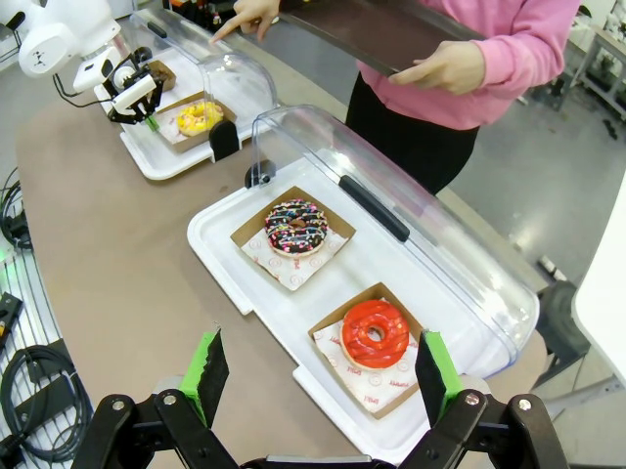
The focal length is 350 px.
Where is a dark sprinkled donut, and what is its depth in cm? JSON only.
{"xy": [296, 225], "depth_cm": 52.0}
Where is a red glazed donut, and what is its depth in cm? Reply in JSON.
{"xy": [377, 315], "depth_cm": 45.1}
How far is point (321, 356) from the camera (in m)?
0.448
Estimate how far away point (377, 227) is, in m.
0.574
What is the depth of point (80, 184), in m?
0.580
